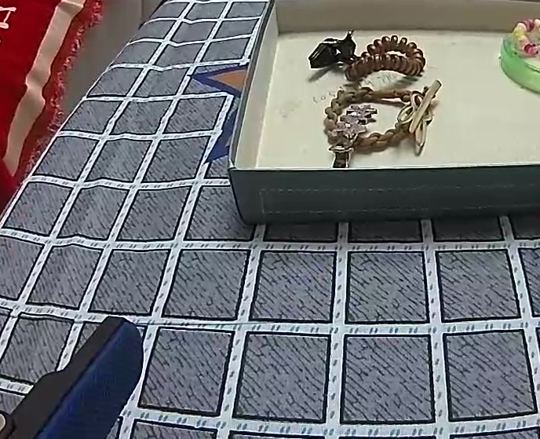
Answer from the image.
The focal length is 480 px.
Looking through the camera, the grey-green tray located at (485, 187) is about 7.9 in away.
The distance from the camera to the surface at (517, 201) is 8.2 in.
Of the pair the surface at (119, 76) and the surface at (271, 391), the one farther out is the surface at (119, 76).
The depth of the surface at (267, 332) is 7.6 in.
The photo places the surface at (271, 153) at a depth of 10.5 in.
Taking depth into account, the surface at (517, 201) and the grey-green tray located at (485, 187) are 0.9 in apart.
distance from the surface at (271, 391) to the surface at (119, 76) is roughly 10.7 in
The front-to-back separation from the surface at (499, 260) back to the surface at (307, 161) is 2.3 in.
